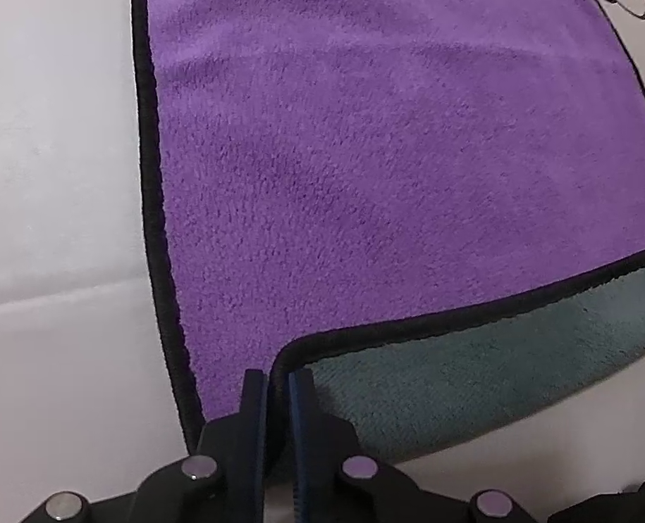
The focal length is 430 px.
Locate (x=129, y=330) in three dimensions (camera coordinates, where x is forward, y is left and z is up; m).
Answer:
(0.139, 0.067, -0.024)

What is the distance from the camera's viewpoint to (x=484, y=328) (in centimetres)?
15.2

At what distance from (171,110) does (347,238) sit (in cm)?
8.1

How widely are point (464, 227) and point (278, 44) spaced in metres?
0.105

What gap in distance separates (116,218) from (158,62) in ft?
0.215

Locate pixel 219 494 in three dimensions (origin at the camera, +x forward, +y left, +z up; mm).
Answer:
(68, 18, -42)

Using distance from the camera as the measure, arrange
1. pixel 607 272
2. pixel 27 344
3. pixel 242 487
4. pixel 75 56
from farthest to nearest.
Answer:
pixel 607 272 > pixel 75 56 > pixel 27 344 > pixel 242 487

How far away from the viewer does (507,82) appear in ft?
0.602

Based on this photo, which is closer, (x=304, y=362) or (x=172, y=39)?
(x=304, y=362)

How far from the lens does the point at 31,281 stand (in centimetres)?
13.4

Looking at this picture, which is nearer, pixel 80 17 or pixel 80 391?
pixel 80 391

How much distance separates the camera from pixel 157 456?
0.133 meters

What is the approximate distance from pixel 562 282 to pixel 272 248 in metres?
0.123

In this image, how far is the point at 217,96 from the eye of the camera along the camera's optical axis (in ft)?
0.504

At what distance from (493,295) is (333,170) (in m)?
0.079

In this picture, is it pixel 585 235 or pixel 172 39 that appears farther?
pixel 585 235

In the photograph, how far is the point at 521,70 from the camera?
0.614 ft

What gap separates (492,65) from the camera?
183mm

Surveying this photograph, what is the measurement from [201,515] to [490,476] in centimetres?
13.7

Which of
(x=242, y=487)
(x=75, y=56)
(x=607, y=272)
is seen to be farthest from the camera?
(x=607, y=272)

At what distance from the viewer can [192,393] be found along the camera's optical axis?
0.134 m

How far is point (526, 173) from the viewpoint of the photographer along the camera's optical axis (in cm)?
17.6

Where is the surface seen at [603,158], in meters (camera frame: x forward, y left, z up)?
(0.191, -0.151, 0.055)
